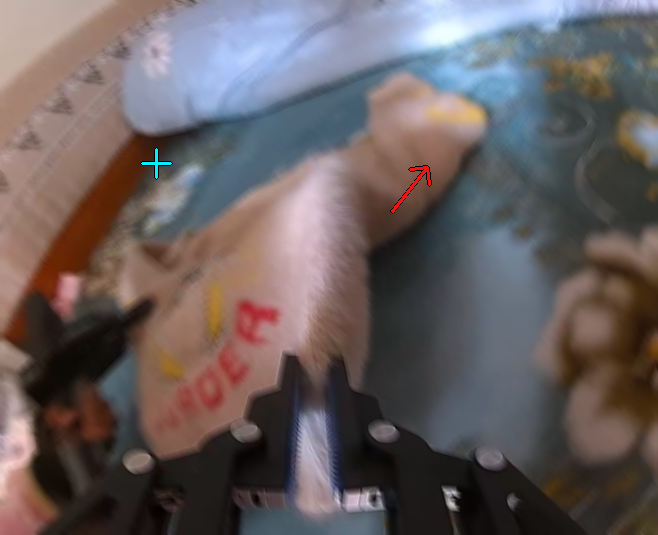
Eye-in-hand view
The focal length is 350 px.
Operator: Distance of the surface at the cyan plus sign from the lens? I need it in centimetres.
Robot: 97.9 centimetres
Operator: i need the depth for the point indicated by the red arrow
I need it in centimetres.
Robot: 29.0 centimetres
